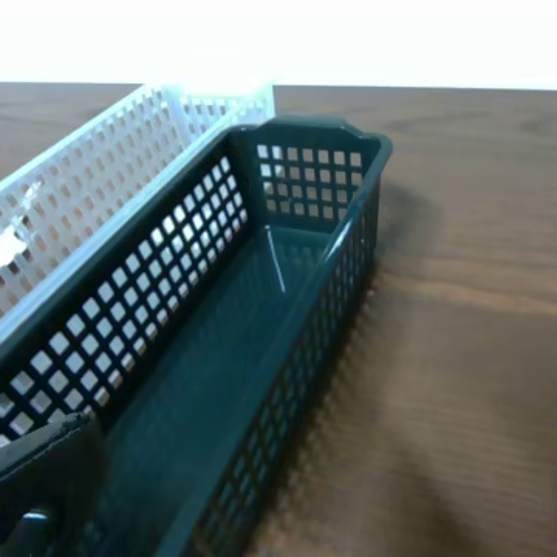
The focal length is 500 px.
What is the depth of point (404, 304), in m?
0.335
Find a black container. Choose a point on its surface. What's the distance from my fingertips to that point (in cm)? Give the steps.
Where the fingertips would meet: at (334, 460), depth ~ 9.5 cm
Black container: at (177, 342), depth ~ 32.7 cm
Ahead = object depth - fingertip depth = 32.7 - 9.5 = 23.2 cm
Right of the fingertips ~ -10.3 cm
Down from the fingertips ~ 0.8 cm
Distance = sqrt(ahead**2 + right**2 + down**2) = sqrt(23.2**2 + (-10.3)**2 + 0.8**2) = 25.4 cm
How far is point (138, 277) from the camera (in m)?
0.294
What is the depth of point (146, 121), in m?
0.444
